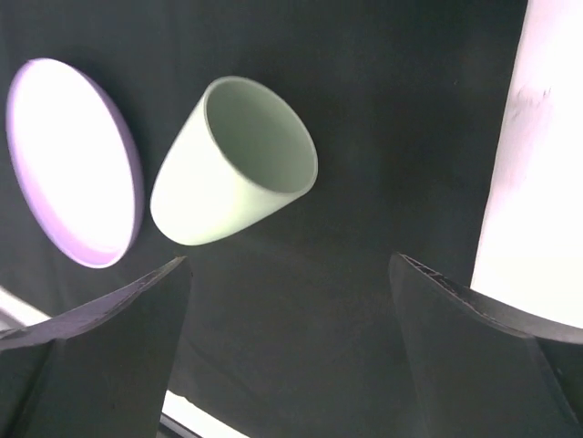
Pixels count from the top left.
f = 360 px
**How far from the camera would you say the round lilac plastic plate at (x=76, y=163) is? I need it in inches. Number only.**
14.4

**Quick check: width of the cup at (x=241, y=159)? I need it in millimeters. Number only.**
74

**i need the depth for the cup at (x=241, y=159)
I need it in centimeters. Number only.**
25.2

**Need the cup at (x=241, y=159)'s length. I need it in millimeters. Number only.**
112

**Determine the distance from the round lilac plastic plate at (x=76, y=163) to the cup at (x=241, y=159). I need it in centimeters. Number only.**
22.1

